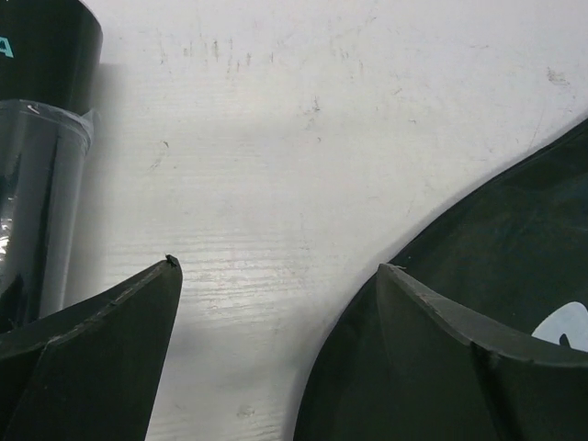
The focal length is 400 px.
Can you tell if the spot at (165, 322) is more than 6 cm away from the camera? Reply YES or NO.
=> YES
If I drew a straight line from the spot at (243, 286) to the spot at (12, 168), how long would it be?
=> 12.0 cm
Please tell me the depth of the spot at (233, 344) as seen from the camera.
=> 21.0 cm
